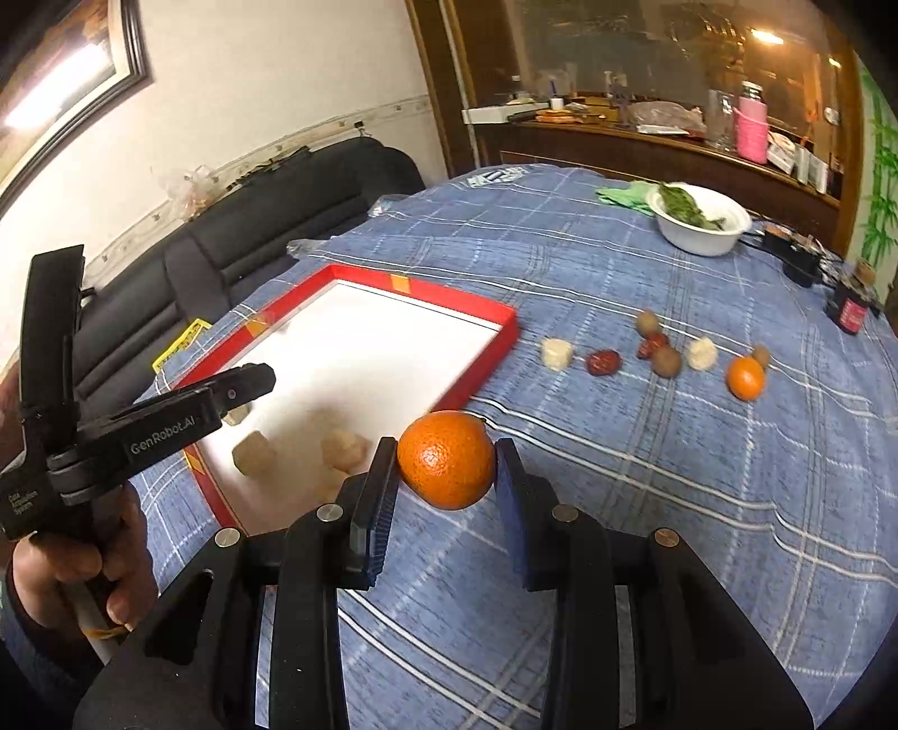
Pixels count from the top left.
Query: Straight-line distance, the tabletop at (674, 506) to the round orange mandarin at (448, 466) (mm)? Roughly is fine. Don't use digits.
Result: One hundred fifty-three millimetres.
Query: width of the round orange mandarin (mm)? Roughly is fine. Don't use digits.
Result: Thirty millimetres.
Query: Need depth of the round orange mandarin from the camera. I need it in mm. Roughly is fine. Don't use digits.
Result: Ninety-eight millimetres.
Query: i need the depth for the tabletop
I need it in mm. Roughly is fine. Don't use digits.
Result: One hundred fifty-five millimetres.
